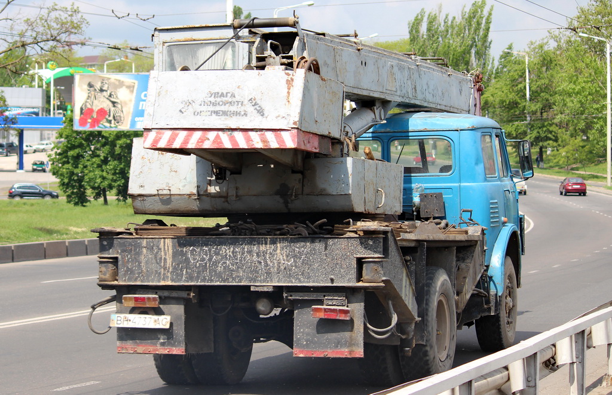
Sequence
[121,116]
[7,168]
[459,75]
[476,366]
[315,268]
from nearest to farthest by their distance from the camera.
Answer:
[476,366] < [315,268] < [459,75] < [121,116] < [7,168]

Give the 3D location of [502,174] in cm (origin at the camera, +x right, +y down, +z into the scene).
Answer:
(230, -27, 907)

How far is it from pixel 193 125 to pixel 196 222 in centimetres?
1759

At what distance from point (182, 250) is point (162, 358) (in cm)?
144

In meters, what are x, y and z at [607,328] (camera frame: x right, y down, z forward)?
(2.49, 1.08, 6.43)

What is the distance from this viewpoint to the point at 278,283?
559cm

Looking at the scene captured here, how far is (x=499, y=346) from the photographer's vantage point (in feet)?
28.4

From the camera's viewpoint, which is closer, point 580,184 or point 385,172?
point 385,172

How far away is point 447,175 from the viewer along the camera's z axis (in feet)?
27.5

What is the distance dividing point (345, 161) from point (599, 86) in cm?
6167

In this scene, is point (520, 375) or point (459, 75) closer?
point (520, 375)

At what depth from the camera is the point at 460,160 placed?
8328mm

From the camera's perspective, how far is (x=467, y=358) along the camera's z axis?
335 inches

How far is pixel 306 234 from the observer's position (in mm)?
5672

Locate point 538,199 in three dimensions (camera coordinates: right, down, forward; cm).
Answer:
(1535, 12, 5144)

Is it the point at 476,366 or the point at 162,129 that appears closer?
the point at 476,366

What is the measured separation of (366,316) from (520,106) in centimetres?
7559

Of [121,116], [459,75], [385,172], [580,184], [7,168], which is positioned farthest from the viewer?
[7,168]

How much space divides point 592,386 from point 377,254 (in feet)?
8.52

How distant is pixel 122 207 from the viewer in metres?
39.4

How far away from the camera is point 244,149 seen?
546 cm

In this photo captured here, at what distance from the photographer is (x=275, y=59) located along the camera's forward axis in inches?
237

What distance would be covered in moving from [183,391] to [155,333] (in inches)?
40.8
